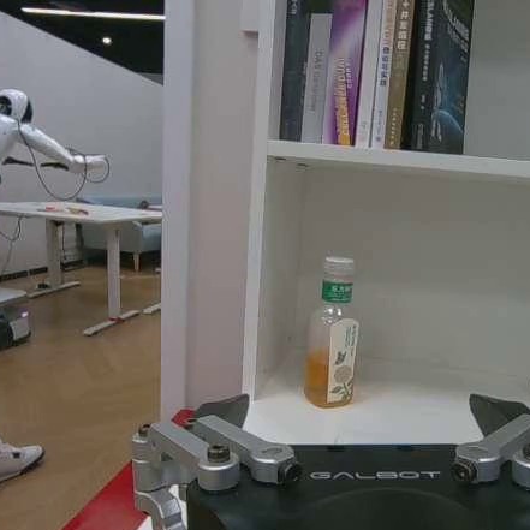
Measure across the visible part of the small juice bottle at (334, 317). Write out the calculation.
True size ≈ 20.4 cm
Edges: (326, 407), (340, 257)
Apparent size = √((340 - 326)² + (407 - 257)²) = 151 px
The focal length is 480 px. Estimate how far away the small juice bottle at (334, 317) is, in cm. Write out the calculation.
Distance from the camera = focal length × true size / apparent size = 480 × 20.4 / 151 = 64.8 cm
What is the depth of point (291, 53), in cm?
60.8
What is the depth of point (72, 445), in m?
1.836
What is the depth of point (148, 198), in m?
5.617
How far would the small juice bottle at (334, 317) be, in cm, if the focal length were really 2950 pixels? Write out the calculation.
Distance from the camera = focal length × true size / apparent size = 2950 × 20.4 / 151 = 398.5 cm
